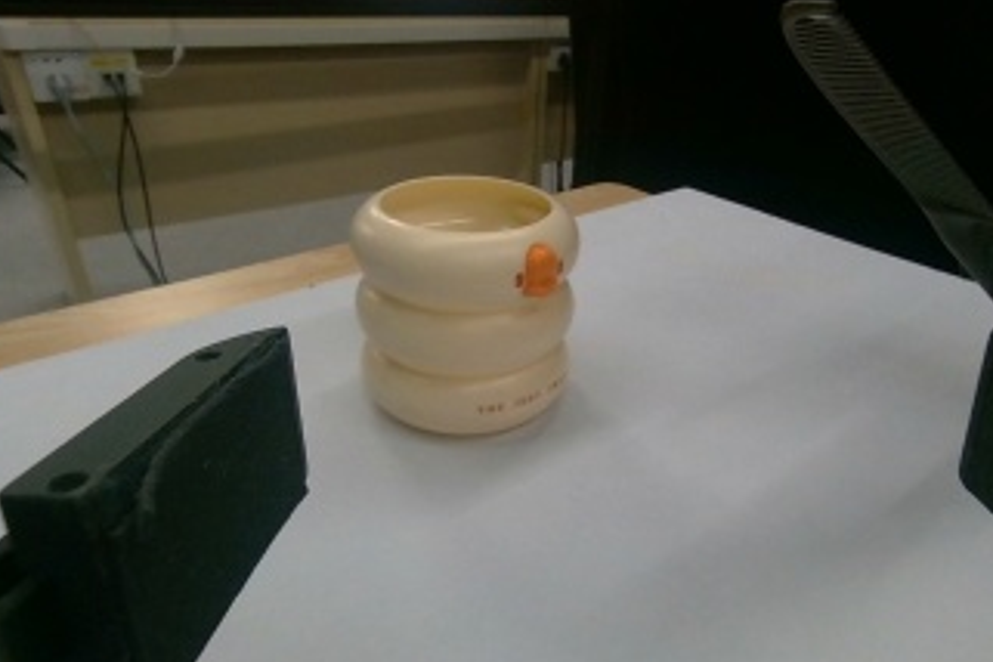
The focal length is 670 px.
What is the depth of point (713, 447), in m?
0.32
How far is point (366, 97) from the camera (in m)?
1.60
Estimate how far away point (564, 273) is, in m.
0.29
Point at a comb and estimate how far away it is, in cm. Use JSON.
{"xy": [895, 122], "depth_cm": 24.7}
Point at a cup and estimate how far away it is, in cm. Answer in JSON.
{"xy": [462, 304], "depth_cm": 27.5}
